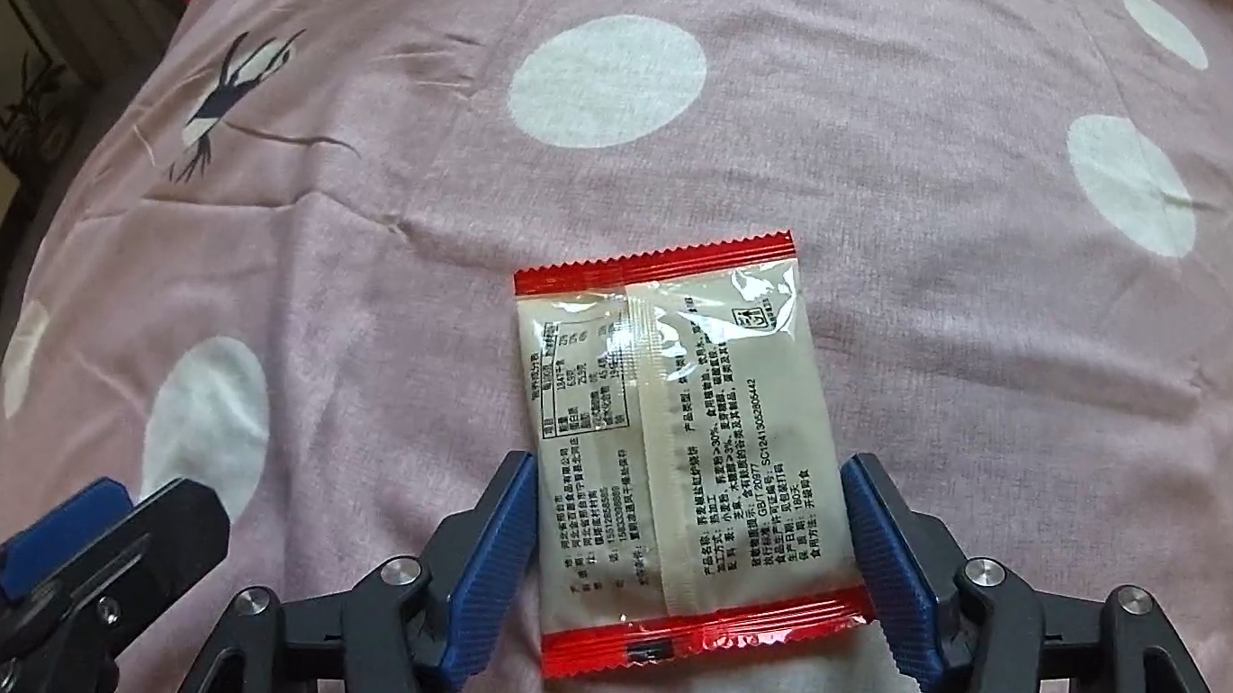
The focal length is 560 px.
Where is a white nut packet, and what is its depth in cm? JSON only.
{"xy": [695, 517], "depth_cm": 10.6}
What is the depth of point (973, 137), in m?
0.162
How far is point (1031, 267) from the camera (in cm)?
14.0
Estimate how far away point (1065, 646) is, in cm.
5.9
